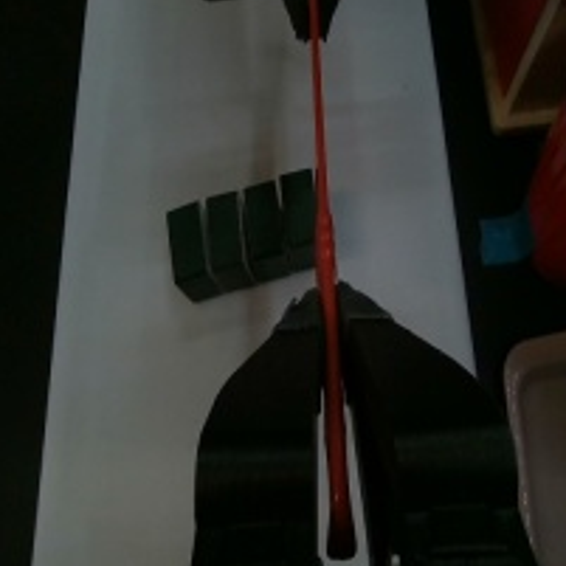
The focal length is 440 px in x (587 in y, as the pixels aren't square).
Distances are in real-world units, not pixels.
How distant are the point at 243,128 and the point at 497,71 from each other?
0.594ft

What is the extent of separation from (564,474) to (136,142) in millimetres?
327

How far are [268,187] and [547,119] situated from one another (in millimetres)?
189

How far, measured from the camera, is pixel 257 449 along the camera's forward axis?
74 millimetres

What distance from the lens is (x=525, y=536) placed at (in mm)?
68

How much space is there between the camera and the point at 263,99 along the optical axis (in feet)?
1.073

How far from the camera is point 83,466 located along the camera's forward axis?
0.284 m

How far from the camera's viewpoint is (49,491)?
0.929 ft

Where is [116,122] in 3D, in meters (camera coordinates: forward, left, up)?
(0.340, 0.127, 0.092)

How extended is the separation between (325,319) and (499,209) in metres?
0.216

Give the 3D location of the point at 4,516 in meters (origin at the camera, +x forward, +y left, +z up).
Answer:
(0.284, 0.172, -0.108)

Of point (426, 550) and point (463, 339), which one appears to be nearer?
point (426, 550)

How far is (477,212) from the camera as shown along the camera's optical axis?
0.938 feet

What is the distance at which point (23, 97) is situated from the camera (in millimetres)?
357

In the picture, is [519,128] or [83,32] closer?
[519,128]

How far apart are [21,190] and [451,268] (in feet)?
1.034

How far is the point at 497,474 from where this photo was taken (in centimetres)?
7.0

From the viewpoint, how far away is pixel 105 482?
0.280m

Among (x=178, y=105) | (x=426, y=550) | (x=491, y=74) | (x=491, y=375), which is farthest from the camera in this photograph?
(x=178, y=105)

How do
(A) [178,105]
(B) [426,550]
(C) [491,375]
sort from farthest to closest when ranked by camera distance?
(A) [178,105] > (C) [491,375] > (B) [426,550]

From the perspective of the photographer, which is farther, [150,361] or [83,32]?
[83,32]

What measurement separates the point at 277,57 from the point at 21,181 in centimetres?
20.7

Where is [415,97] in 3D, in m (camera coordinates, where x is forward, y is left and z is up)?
(0.311, -0.096, 0.101)
